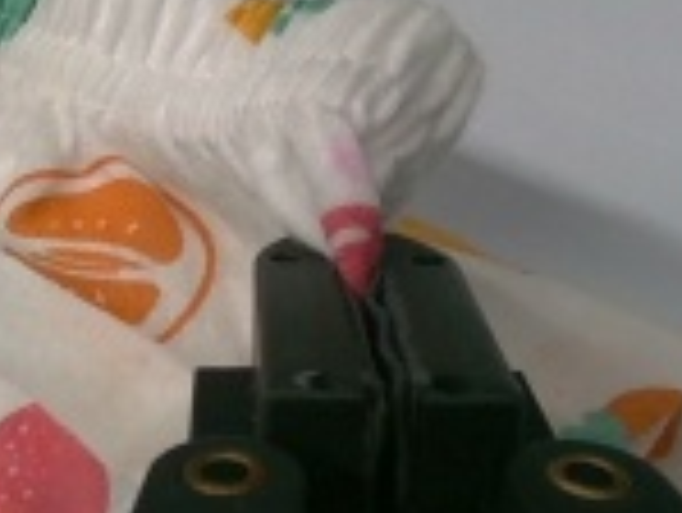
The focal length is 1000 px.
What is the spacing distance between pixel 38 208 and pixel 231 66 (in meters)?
0.034

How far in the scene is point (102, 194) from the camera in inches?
4.96

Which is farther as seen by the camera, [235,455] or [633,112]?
[633,112]

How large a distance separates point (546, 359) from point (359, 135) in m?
0.068

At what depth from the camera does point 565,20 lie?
202 millimetres

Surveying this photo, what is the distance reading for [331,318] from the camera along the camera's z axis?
0.087 metres

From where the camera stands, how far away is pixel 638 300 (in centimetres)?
16.3

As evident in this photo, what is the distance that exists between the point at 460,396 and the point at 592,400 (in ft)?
0.280

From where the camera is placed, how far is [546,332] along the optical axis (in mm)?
162

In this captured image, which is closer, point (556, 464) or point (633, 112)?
point (556, 464)

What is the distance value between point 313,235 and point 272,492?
4.2 centimetres

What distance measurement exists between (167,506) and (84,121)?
0.075 m

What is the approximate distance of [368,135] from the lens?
10.7 cm

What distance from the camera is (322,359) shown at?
81mm

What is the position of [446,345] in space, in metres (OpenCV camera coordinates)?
(0.008, 0.007, 0.082)

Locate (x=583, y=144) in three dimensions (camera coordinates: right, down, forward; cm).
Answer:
(4.3, -2.0, 18.3)

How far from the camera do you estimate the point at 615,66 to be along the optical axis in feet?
0.629

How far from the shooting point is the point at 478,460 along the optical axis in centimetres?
7.5

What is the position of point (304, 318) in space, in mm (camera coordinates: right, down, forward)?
(-3, 5, 87)
